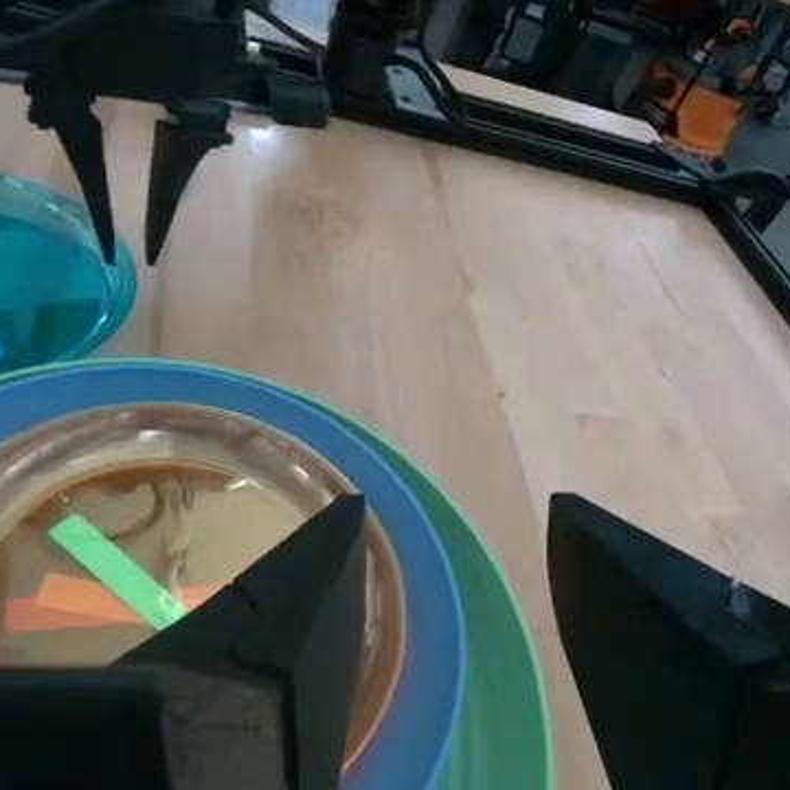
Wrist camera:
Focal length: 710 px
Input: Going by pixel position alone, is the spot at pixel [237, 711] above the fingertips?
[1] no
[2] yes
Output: 1
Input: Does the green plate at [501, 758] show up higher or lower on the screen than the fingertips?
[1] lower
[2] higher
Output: 1
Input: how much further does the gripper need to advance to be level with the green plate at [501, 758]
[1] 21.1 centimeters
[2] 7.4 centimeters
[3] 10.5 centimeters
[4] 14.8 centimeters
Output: 2
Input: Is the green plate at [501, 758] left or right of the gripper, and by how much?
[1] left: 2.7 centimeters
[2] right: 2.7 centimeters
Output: 2
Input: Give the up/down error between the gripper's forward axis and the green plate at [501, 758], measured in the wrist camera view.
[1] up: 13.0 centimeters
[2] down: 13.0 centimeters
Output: 2
